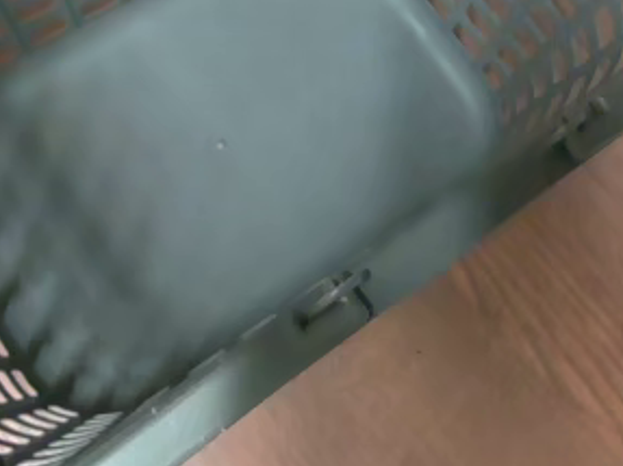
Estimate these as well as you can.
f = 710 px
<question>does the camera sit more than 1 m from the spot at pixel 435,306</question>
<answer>no</answer>
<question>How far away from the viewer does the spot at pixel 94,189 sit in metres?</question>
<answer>0.488 m</answer>
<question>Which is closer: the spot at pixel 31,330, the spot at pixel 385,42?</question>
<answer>the spot at pixel 31,330</answer>
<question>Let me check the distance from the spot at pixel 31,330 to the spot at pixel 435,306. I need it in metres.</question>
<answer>0.272 m</answer>
